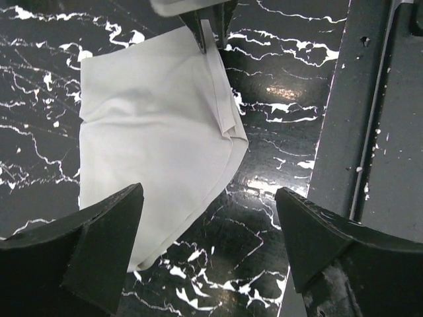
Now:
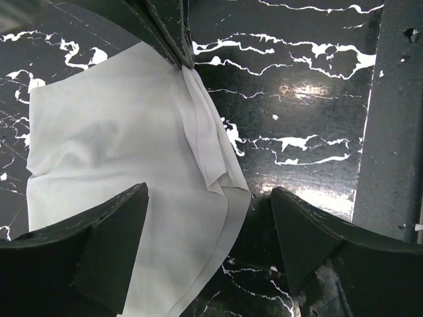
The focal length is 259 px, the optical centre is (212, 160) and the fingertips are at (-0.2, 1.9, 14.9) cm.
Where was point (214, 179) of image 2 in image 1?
[226, 129]
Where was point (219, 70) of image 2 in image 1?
[230, 54]
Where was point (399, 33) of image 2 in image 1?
[357, 39]
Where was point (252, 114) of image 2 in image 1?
[252, 86]
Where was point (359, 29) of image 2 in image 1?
[329, 33]
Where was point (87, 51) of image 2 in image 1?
[128, 32]
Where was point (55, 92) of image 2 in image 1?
[102, 62]
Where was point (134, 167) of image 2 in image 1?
[167, 118]
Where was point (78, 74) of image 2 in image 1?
[122, 50]
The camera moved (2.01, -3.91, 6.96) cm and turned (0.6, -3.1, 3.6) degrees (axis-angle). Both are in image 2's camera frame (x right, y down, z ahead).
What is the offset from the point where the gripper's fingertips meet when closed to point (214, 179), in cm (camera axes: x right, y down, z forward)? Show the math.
Match in image 1: (226, 129)
Lens distortion: small
With the camera's turn undone = (226, 129) rotated by (-0.6, 3.1, -3.6) degrees = (238, 130)
Parallax in y = 130 − 179 = -49 px
Pixels from centre = 130 − 160 = -30 px
Depth = (focal length × move down − pixels from centre × move ahead) ÷ parallax = (259 × (-3.91) − (-30) × 6.96) ÷ (-49) = (-1012.69 − (-208.8)) ÷ (-49) = -803.89 ÷ (-49) = 16.4 cm
Right of the camera = (x − centre x) × depth ÷ focal length = (214 − 212) × 16.4 ÷ 259 = 0.1 cm
Down from the camera = (y − centre y) × depth ÷ focal length = (179 − 160) × 16.4 ÷ 259 = 1.2 cm
From the fingertips = (right, down, depth) − fingertips = (0.1, 1.2, 16.4) − (-0.2, 1.9, 14.9) = (0.3, -0.7, 1.5) cm
Would the fingertips close on that exact spot? maybe
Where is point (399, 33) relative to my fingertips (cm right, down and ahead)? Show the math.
Match in image 1: (357, 39)
Lens distortion: small
With the camera's turn undone = (357, 39) rotated by (-0.6, 3.1, -3.6) degrees = (367, 29)
Parallax in x = 367 − 399 = -32 px
Pixels from centre = 367 − 212 = 155 px
Depth = (focal length × move right − pixels from centre × move ahead) ÷ parallax = (259 × 2.01 − 155 × 6.96) ÷ (-32) = (520.59 − 1078.8) ÷ (-32) = -558.21 ÷ (-32) = 17.4 cm
Right of the camera ≈ 12.7 cm
Down from the camera ≈ -8.7 cm
From the fingertips = (right, down, depth) − fingertips = (12.7, -8.7, 17.4) − (-0.2, 1.9, 14.9) = (12.9, -10.6, 2.5) cm
Would the fingertips close on that exact spot? no
